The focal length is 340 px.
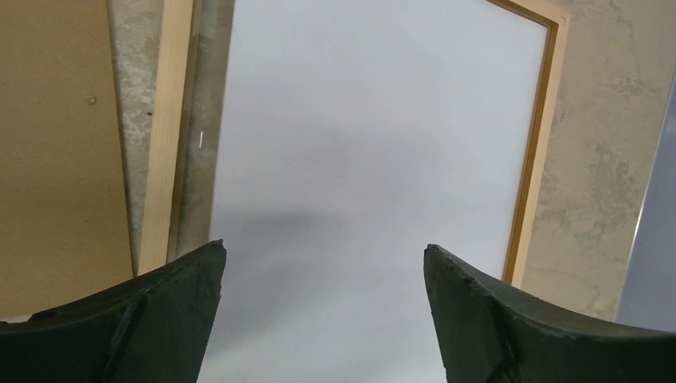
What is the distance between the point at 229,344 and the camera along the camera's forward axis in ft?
0.816

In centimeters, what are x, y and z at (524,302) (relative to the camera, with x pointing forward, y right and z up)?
(8.5, 4.5, -2.7)

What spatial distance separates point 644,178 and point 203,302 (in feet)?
1.788

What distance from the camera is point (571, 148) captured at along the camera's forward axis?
0.372 m

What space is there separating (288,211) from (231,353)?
4.40 inches

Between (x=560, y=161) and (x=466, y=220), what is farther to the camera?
(x=560, y=161)

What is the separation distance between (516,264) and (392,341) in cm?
14.6

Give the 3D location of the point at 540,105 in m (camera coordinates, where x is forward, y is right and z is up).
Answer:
(0.331, 0.193, 0.087)

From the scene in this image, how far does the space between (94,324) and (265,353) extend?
0.216 meters

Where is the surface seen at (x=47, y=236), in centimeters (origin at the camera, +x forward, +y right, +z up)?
(19.6, -17.1, -2.4)

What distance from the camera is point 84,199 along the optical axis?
7.89 inches

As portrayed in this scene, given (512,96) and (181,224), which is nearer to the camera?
(181,224)

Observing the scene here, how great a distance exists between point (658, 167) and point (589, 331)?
542 mm

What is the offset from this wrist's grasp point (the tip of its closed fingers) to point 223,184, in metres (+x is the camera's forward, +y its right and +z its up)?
(0.084, -0.073, 0.031)

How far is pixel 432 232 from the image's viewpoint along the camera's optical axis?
30.9 cm

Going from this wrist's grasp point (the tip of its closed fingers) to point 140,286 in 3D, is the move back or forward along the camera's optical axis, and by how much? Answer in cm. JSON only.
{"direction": "back", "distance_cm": 5.5}

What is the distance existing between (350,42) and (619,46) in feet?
1.112

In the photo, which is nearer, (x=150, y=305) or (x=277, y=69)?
(x=150, y=305)

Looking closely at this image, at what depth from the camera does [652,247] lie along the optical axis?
47.7cm

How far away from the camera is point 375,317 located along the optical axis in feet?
0.972

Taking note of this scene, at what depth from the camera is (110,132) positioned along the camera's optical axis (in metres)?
0.201

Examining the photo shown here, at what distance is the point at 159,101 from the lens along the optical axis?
20.0 cm

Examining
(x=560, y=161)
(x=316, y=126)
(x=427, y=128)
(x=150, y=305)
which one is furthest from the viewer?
(x=560, y=161)

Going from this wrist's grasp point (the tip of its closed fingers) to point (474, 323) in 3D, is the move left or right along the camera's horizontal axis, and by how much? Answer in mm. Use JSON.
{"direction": "right", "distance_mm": 44}

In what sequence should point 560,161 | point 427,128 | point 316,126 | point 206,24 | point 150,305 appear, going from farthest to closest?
point 560,161, point 427,128, point 316,126, point 206,24, point 150,305

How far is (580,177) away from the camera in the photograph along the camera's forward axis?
1.261ft

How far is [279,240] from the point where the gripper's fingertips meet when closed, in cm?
11.3
